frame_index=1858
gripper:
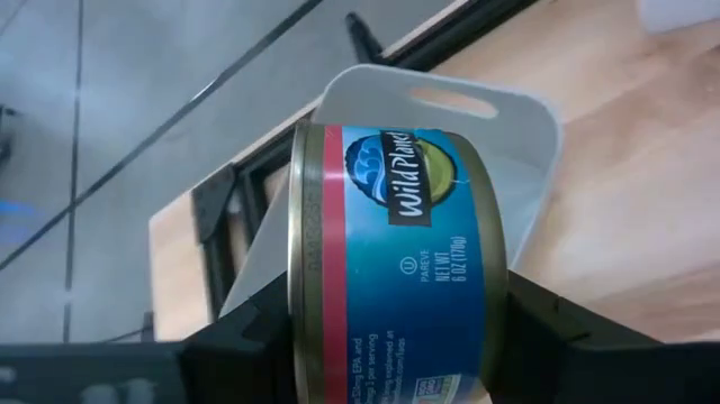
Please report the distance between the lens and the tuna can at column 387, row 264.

I'd estimate 0.072 meters.

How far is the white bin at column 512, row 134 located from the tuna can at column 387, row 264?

Roughly 0.171 meters in a straight line.

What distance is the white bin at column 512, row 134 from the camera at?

Approximately 0.212 meters.

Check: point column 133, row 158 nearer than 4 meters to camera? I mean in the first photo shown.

yes

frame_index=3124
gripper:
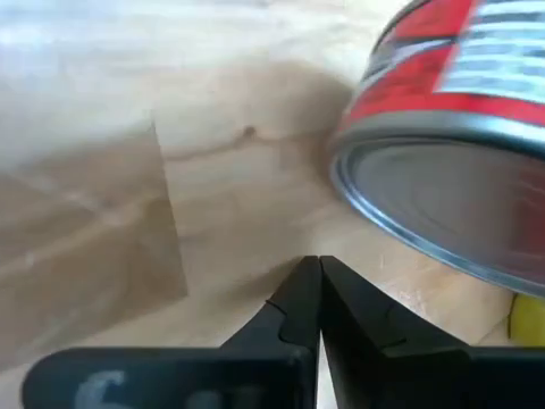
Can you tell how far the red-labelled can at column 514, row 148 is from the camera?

Roughly 0.051 meters.

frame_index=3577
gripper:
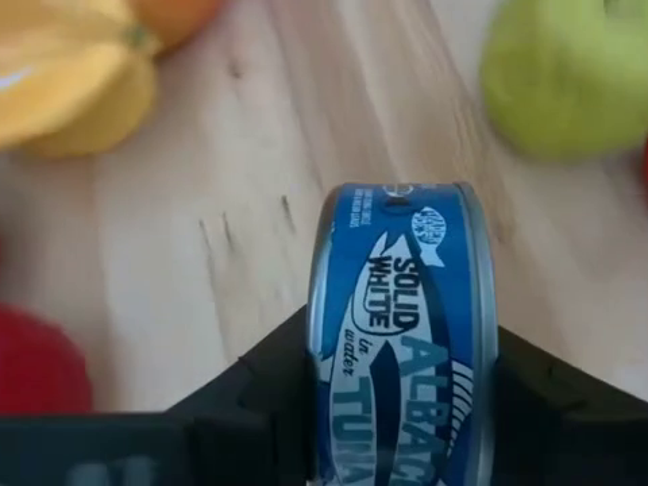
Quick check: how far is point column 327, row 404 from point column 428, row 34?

Roughly 0.194 meters in a straight line.

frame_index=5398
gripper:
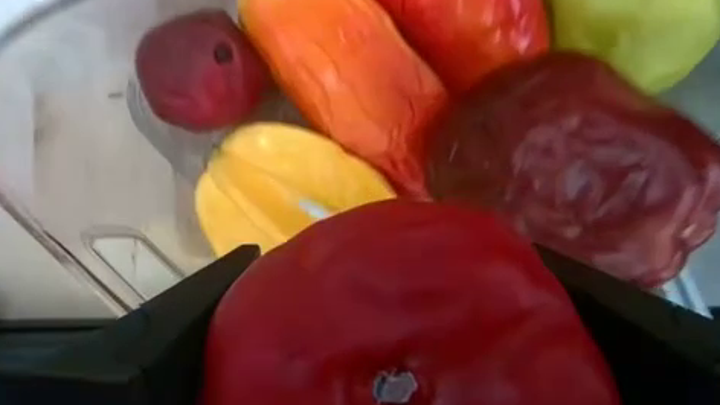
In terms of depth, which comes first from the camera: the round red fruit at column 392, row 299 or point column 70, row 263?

Looks like the round red fruit at column 392, row 299.

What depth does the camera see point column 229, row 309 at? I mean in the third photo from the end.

0.097 meters.

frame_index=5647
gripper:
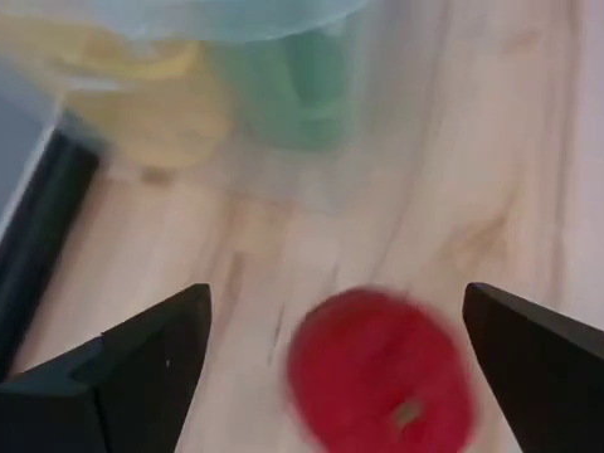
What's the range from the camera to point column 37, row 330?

Roughly 0.204 meters from the viewpoint.

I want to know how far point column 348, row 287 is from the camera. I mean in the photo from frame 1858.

0.071 meters from the camera.

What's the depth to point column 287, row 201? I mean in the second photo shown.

That's 0.104 meters.

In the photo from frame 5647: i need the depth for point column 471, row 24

The camera is 0.228 meters from point column 471, row 24.

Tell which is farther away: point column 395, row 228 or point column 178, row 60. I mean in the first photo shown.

I'd go with point column 178, row 60.

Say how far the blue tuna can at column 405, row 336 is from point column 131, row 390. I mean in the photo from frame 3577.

The distance is about 0.139 meters.

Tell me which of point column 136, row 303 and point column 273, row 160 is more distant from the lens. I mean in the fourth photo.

Point column 136, row 303, it's more distant.

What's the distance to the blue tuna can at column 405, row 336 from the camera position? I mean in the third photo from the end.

Looks like 0.076 meters.

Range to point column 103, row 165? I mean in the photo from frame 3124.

Approximately 0.076 meters.

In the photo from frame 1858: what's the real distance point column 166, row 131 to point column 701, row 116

It comes to 2.327 meters.

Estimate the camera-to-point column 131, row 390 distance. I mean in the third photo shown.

Looks like 0.173 meters.

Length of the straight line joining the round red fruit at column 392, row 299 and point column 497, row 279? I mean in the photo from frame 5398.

I'd say 0.015 meters.

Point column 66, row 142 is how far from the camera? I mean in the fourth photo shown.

Around 0.212 meters.

